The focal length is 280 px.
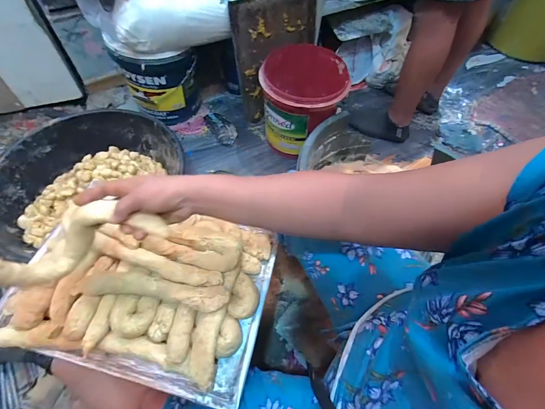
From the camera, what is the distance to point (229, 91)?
1.252 m

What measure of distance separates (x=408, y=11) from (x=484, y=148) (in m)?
0.628

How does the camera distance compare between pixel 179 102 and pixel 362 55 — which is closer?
pixel 179 102

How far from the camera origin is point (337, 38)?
3.466 ft

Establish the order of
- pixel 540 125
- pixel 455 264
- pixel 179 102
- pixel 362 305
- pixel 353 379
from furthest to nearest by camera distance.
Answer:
pixel 540 125, pixel 179 102, pixel 362 305, pixel 353 379, pixel 455 264

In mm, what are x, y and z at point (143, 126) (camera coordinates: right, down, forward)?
(-464, -281, 966)

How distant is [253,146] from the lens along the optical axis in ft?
3.579

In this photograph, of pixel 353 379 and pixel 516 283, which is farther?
pixel 353 379

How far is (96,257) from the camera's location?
47.9 cm

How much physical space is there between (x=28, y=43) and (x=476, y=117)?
5.877 ft

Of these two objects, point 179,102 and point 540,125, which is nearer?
point 179,102

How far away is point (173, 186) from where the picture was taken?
1.132ft

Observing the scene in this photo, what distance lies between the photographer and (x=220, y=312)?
0.457 m

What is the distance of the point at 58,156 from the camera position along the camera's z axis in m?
0.930

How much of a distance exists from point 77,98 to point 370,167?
4.124ft

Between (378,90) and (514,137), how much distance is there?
22.76 inches

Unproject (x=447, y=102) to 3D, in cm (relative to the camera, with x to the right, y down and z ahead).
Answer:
(78.8, -46.5, 124.4)

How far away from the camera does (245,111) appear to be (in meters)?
1.139

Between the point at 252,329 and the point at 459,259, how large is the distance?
1.167 feet

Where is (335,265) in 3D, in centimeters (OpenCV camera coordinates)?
(10.5, 10.1, 47.1)

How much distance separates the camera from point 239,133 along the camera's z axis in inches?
44.00

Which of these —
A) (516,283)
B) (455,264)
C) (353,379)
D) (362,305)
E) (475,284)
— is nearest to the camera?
(516,283)

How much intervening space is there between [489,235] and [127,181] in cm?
39.7
